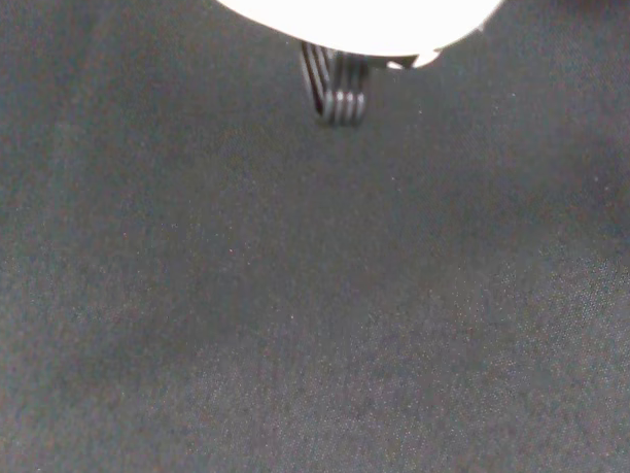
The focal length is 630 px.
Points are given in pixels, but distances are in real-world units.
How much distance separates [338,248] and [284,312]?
27 millimetres

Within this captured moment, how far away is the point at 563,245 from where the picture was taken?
0.649 feet

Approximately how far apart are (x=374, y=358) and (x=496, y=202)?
6.3cm

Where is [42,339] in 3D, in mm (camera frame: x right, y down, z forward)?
(-91, 35, 214)

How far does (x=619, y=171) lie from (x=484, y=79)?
0.166 feet

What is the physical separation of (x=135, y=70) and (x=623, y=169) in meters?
0.161

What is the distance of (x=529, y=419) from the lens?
0.197m

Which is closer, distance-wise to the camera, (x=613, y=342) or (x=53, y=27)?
(x=613, y=342)

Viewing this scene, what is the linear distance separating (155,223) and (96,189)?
0.023 meters

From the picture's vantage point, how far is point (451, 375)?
200 mm

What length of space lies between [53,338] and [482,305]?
14.2 cm

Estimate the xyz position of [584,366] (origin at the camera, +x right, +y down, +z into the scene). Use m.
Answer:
(0.084, 0.040, 0.196)

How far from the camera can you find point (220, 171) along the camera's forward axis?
8.24 inches

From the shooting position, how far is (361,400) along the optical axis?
20.3cm

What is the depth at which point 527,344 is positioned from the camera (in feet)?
0.650

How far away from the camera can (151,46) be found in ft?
0.697

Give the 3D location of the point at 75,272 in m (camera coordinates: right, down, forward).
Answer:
(-0.080, 0.012, 0.213)

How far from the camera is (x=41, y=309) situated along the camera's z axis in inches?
8.43

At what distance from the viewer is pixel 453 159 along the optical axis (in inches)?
7.95
